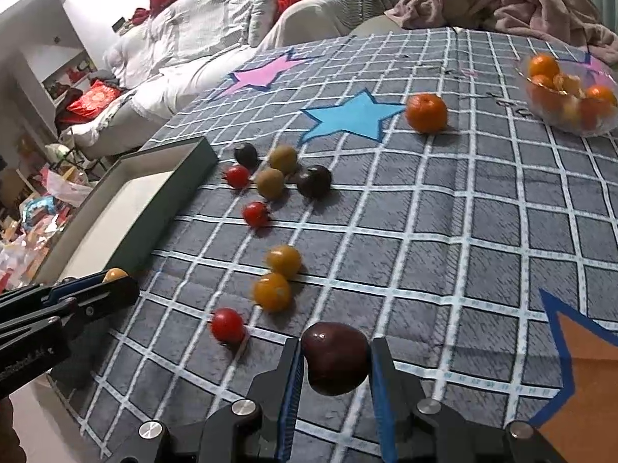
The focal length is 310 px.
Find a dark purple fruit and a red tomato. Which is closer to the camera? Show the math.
Dark purple fruit: pixel (334, 348), depth ~ 10.5 cm
Red tomato: pixel (227, 328), depth ~ 17.4 cm
Depths: 10.5 < 17.4
Answer: dark purple fruit
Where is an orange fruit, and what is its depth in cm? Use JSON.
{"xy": [427, 113], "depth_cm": 23.6}
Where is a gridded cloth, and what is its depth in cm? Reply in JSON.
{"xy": [438, 241], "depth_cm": 18.7}
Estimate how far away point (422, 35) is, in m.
0.449
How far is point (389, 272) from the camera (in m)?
0.185
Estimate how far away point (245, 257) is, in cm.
22.4
